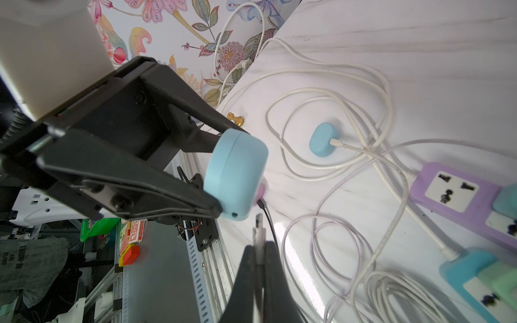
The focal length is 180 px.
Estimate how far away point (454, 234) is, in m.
0.214
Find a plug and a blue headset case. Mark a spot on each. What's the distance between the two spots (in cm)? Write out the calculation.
Plug: at (258, 225), depth ≈ 9.5 cm
Blue headset case: at (238, 168), depth ≈ 8.2 cm
Gap in the image plane ≈ 3.0 cm
Depth gap = 9.5 - 8.2 = 1.3 cm
Straight-line distance = sqrt(gap in the image plane^2 + depth gap^2) = sqrt(3.0^2 + 1.3^2) = 3.3 cm
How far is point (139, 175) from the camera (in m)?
0.084
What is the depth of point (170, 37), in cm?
50.5
